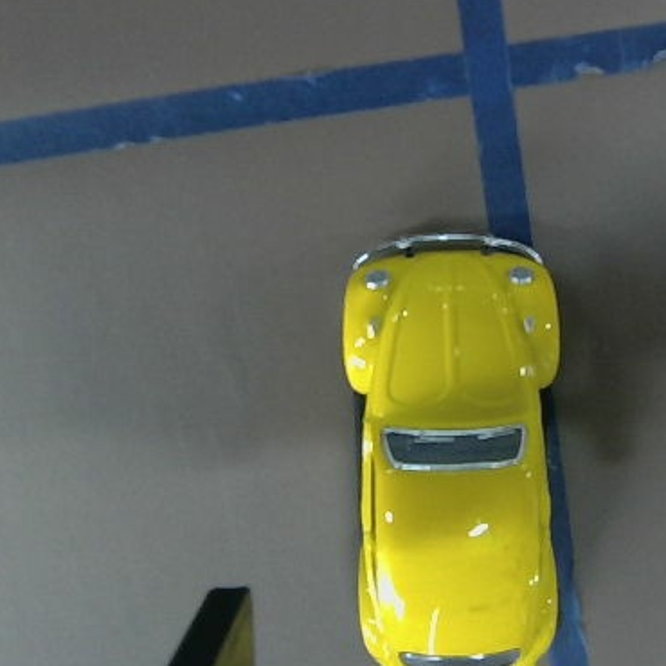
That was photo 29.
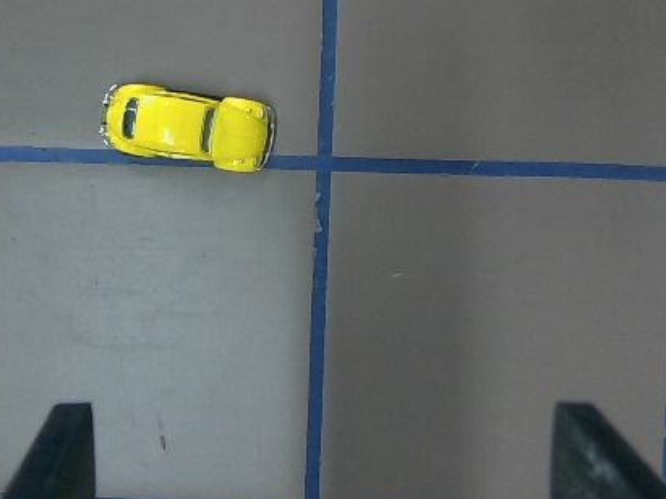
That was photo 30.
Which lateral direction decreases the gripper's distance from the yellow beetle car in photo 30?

left

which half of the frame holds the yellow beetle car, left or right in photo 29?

right

